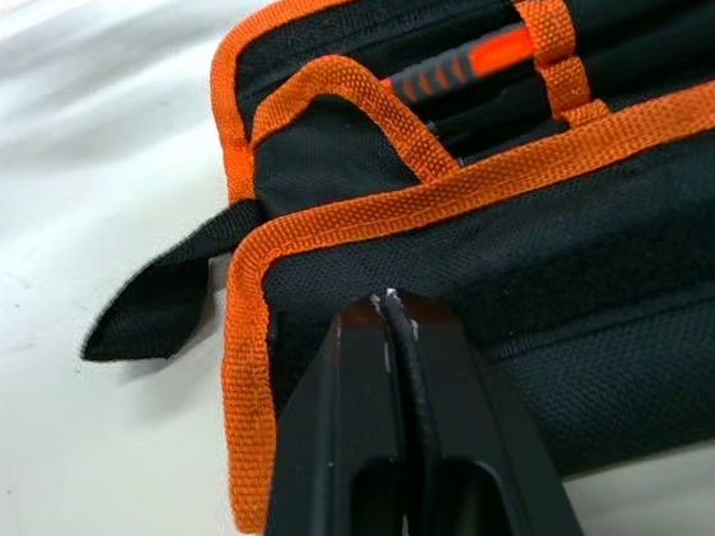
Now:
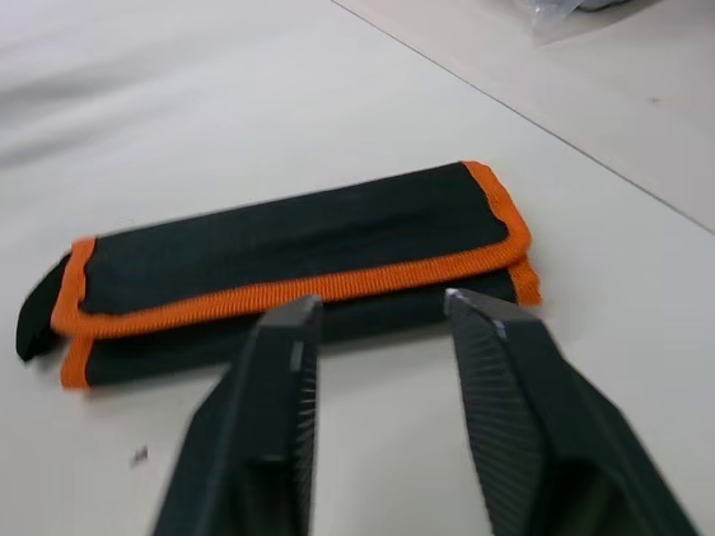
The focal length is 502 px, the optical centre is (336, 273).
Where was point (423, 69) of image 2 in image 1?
out of view
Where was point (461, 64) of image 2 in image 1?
out of view
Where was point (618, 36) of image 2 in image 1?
out of view
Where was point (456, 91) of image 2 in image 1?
out of view
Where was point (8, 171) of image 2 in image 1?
[92, 94]
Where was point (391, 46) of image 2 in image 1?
out of view
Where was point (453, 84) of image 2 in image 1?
out of view
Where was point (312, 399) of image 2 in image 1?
on the gripper
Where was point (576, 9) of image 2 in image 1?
out of view
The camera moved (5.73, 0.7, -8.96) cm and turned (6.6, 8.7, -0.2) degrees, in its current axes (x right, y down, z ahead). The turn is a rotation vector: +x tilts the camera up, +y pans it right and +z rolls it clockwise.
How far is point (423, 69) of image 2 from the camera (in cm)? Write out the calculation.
In image 1: out of view, so can't triangulate
Depth by eye ≈ 30.0 cm
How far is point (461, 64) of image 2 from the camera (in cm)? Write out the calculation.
In image 1: out of view, so can't triangulate
Depth by eye ≈ 29.7 cm
